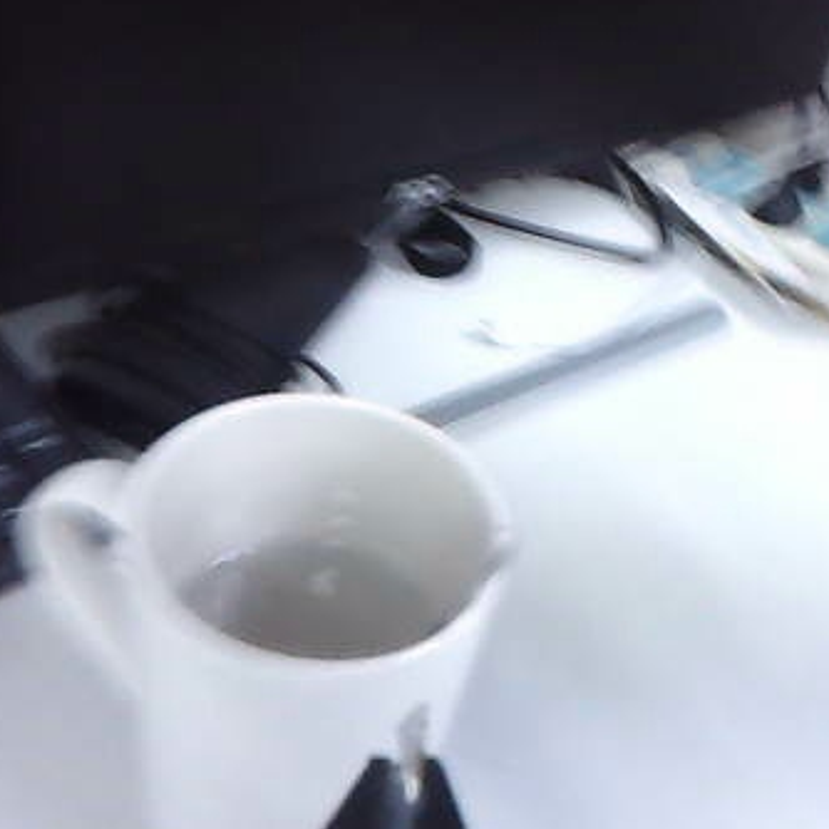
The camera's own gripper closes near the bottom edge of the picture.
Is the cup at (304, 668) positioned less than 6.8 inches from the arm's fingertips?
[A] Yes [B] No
A

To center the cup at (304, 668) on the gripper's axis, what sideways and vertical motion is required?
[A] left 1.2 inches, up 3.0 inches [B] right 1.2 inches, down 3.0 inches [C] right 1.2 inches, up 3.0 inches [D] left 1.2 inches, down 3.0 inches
D

